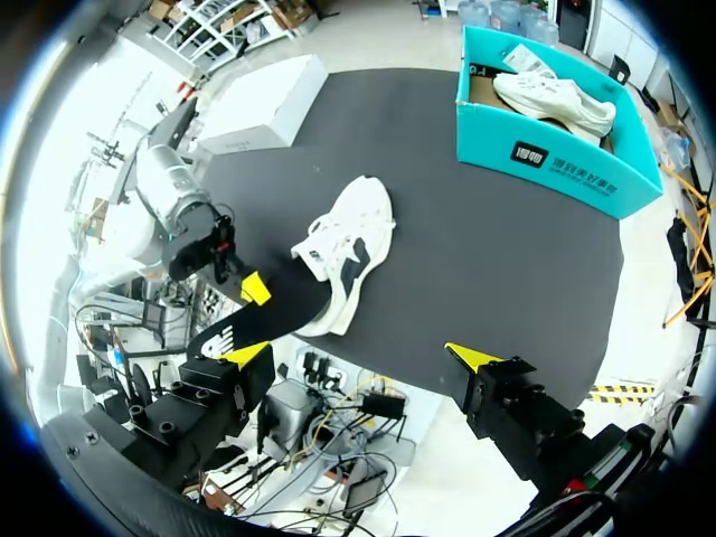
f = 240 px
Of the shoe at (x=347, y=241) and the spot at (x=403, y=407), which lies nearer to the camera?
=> That would be the shoe at (x=347, y=241).
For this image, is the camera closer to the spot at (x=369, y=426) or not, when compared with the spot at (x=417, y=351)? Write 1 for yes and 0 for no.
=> 0
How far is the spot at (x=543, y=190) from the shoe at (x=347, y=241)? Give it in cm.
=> 37.4 centimeters or so.
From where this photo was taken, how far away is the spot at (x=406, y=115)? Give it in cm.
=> Approximately 44.1 centimeters.
